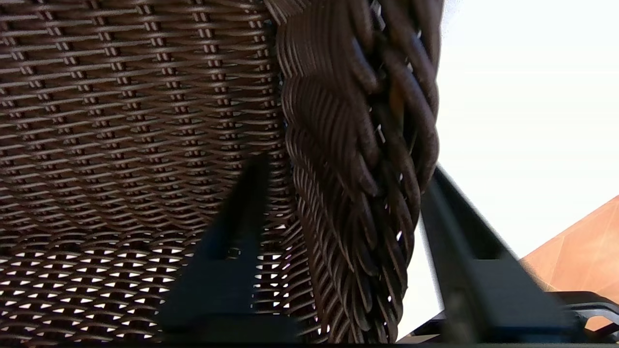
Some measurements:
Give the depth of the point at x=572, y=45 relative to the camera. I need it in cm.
About 18 cm
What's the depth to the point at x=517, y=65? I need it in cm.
About 18 cm
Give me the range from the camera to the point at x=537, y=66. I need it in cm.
About 18 cm
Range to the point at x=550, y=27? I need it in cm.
About 17 cm
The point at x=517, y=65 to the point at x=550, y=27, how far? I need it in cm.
About 2 cm
